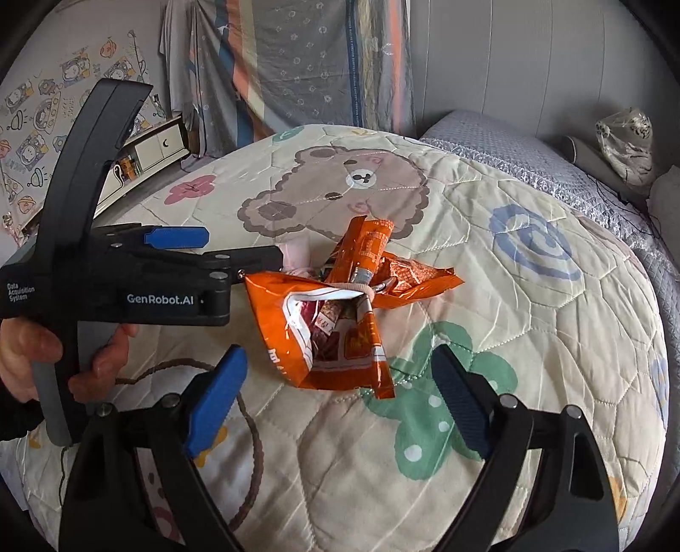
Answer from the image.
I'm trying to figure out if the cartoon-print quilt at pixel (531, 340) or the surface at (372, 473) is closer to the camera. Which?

surface at (372, 473)

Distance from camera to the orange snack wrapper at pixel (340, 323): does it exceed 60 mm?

Yes.

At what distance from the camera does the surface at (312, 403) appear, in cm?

13

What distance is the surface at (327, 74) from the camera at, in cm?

110

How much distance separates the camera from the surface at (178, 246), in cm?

18

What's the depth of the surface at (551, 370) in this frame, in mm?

121

